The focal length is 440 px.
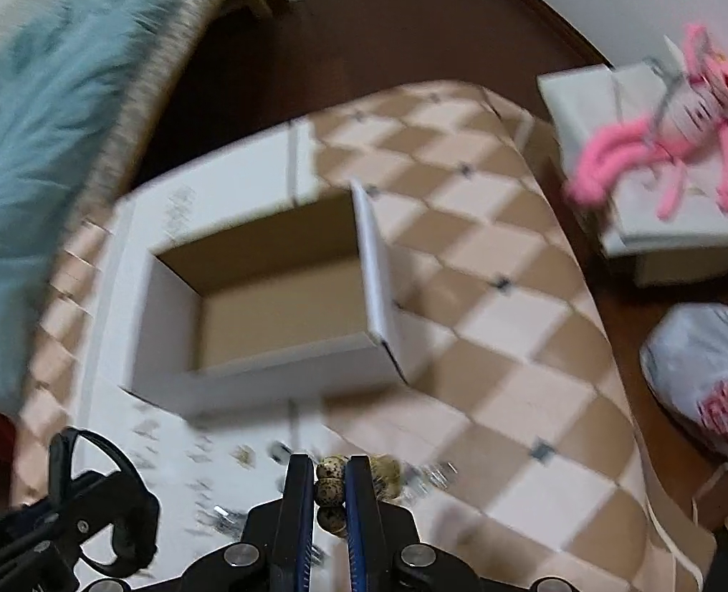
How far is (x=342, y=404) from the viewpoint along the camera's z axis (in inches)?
11.52

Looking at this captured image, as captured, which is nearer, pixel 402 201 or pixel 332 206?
pixel 332 206

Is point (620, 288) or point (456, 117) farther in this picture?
point (620, 288)

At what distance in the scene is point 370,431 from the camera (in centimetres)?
27.7

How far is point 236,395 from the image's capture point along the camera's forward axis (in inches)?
11.24

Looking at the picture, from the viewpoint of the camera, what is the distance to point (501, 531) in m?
0.221

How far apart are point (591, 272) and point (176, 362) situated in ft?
2.380

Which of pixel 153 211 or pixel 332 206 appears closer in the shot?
pixel 332 206

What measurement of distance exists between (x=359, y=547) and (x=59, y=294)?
21.40 inches

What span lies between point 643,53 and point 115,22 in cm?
119.8

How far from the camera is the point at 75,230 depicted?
1.731 ft

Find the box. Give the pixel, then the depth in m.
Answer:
(260, 298), 0.357 m

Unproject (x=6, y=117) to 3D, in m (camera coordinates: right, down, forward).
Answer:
(-0.869, -0.495, 0.775)

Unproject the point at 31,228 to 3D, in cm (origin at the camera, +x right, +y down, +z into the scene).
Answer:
(-44.0, -10.8, 46.9)

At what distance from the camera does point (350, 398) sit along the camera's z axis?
293 mm

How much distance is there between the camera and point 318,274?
13.82 inches

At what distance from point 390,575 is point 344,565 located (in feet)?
0.666

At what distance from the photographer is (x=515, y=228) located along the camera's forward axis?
326mm
